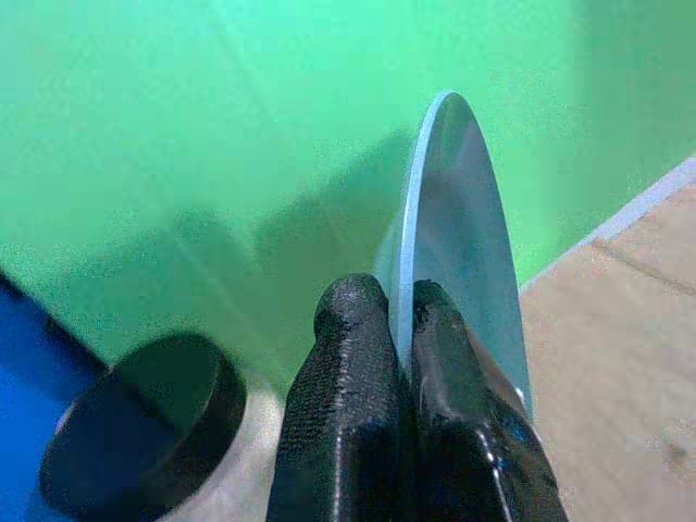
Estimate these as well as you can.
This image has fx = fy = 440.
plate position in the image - (462, 239)
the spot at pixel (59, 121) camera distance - 20.6 centimeters
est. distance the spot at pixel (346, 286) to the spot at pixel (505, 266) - 18.4 centimeters
